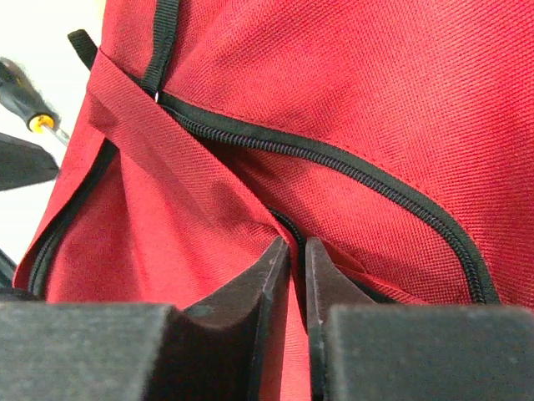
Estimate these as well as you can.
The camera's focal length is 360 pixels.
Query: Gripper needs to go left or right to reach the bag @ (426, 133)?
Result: right
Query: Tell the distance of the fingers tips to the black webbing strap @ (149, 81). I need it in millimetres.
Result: around 93 mm
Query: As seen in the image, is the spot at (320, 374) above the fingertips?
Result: no
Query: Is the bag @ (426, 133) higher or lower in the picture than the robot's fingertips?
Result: higher
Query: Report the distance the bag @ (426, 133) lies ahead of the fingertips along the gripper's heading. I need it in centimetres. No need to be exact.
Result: around 1 cm
